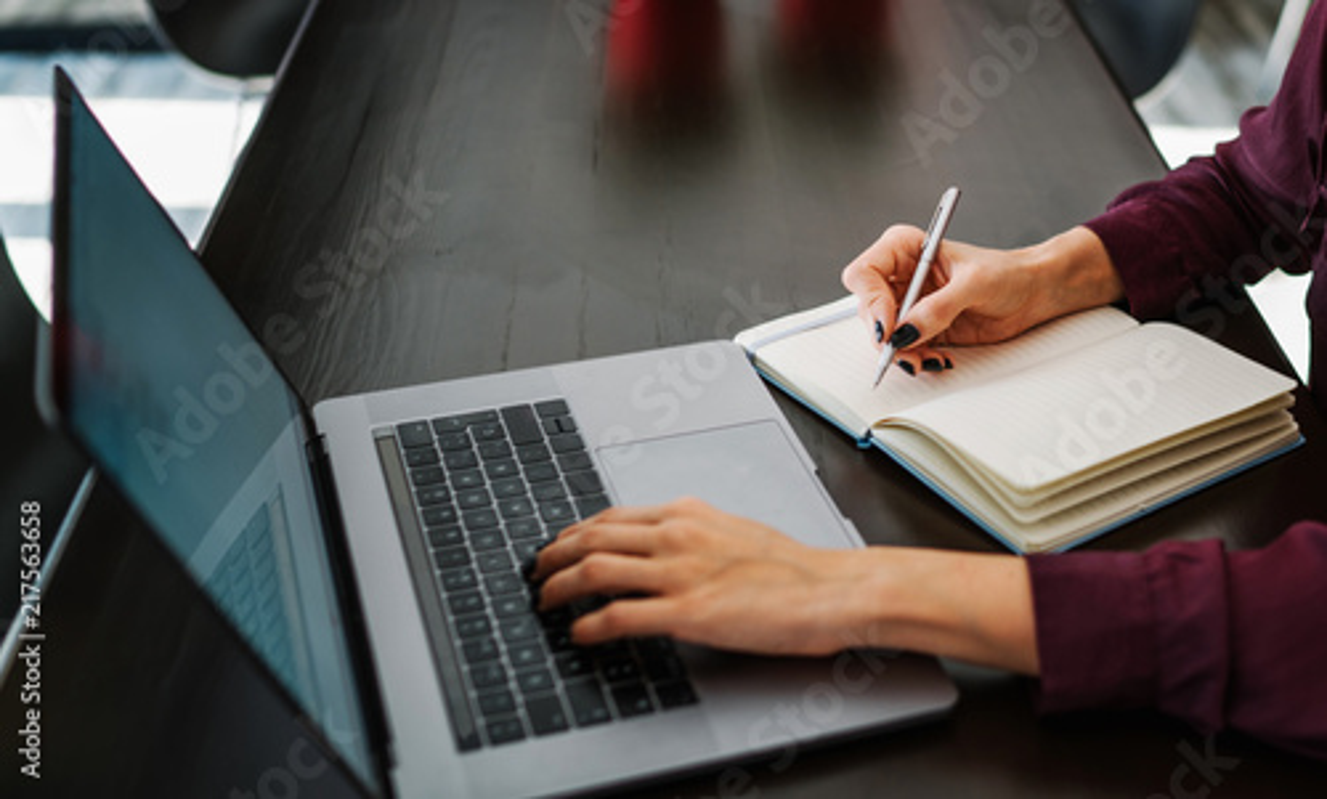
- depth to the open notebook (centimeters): 93
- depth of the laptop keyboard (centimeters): 86
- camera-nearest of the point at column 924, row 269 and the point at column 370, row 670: point at column 370, row 670
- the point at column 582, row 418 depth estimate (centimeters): 97
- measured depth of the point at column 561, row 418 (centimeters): 97
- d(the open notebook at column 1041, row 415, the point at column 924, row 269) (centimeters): 12
